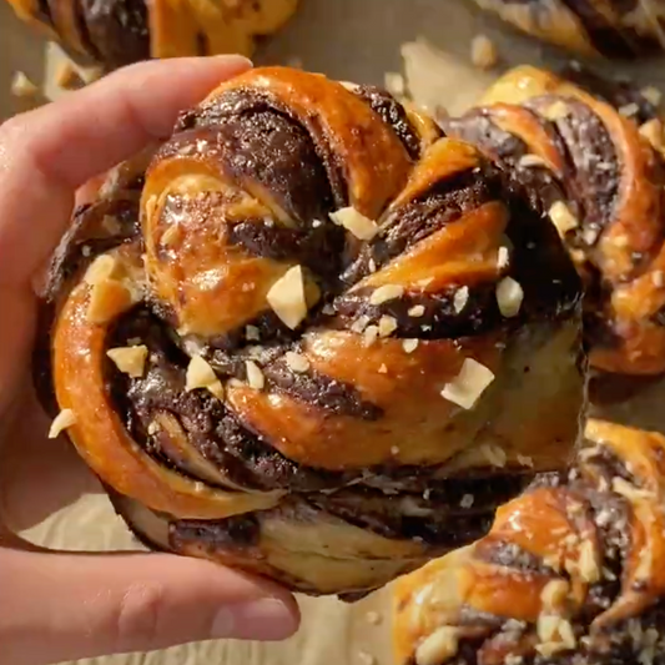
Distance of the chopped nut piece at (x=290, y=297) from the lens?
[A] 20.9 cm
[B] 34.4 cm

[B] 34.4 cm

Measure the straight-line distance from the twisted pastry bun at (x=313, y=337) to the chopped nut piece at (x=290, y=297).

0.9 cm

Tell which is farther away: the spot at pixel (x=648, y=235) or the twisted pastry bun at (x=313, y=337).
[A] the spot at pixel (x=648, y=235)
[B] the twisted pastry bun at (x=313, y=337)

[A] the spot at pixel (x=648, y=235)

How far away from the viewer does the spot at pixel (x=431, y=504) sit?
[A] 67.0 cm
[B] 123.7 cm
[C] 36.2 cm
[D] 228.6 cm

[C] 36.2 cm

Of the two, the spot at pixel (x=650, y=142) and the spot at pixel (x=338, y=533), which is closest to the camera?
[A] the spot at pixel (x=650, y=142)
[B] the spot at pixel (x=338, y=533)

[B] the spot at pixel (x=338, y=533)

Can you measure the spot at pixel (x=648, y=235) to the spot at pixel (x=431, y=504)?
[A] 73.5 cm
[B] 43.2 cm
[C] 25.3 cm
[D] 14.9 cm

[D] 14.9 cm

